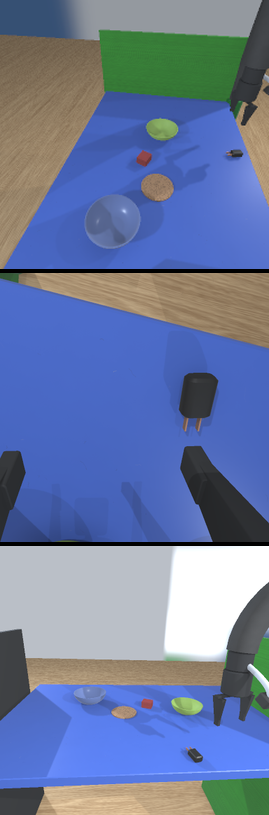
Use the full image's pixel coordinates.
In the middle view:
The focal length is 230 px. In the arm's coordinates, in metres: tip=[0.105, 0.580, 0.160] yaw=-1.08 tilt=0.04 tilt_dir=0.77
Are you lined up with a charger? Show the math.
Charger: pixel (197, 397)
Going straight down, the gripper lands at: (100, 380)
Gap right in the image ≈ 0.084 m
Gap up in the image ≈ -0.009 m
Image right, in the arm's axes = (cos(yaw), sin(yaw)) = (cos(-1.08), sin(-1.08)) = (0.471, -0.882)
Image up, in the arm's axes = (-sin(yaw), cos(yaw)) = (0.882, 0.471)
Move = gap right × image right + gap up × image up = 0.084 × (0.471, -0.882) + (-0.009) × (0.882, 0.471) = (0.032, -0.078) m
Target = tip + move = (0.105, 0.580) + (0.032, -0.078) = (0.137, 0.502) m
Distance to move = √(0.032² + (-0.078)²) = 0.084 m
Lined up (within 0.02 m)? 0.084 ≥ 0.02, so no
